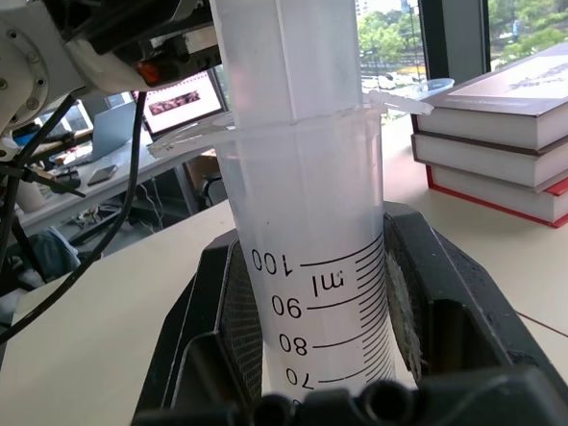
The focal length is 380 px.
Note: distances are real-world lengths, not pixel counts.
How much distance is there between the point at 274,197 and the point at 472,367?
0.045 m

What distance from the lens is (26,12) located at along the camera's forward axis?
16.9cm

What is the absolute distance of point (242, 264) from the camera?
8.3cm

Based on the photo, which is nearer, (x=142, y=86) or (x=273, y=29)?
(x=273, y=29)

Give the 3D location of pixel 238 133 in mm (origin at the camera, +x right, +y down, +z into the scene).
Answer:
(-8, -14, 68)

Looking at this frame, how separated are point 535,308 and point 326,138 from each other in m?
0.297

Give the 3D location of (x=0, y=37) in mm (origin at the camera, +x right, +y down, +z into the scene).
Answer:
(-127, -79, 169)

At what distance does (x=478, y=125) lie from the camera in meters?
0.374

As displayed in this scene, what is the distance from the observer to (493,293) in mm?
64

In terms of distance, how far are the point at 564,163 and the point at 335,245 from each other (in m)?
0.371

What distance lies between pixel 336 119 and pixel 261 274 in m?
0.034

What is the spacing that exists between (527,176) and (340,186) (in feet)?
1.142

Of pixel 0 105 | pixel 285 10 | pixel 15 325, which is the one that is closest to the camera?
pixel 285 10

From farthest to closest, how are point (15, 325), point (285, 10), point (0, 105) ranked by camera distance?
point (15, 325) → point (0, 105) → point (285, 10)

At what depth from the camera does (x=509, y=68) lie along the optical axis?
0.479 meters

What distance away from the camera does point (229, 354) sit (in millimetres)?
62

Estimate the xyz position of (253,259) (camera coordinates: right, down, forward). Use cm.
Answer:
(-0.6, 0.9, 7.8)

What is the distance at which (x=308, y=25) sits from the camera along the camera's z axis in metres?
0.063

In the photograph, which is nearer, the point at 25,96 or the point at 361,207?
the point at 361,207

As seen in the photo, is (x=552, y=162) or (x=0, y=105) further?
(x=552, y=162)

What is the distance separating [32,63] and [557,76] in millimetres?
477

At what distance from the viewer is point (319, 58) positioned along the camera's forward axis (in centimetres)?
6.5

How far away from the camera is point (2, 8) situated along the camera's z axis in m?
0.166
